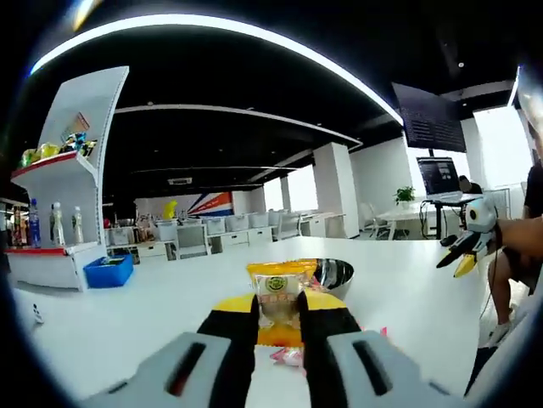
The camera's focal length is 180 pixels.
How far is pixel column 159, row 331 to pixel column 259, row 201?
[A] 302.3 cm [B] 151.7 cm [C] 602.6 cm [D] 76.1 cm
[C] 602.6 cm
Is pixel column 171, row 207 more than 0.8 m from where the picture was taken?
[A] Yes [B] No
[A] Yes
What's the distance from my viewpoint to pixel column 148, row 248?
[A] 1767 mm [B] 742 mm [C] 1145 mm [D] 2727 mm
[A] 1767 mm
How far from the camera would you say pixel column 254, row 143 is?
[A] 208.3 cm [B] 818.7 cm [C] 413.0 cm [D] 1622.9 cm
[C] 413.0 cm
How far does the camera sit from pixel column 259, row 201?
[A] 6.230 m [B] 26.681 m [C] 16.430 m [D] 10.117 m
[A] 6.230 m
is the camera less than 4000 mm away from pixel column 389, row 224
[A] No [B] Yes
[B] Yes
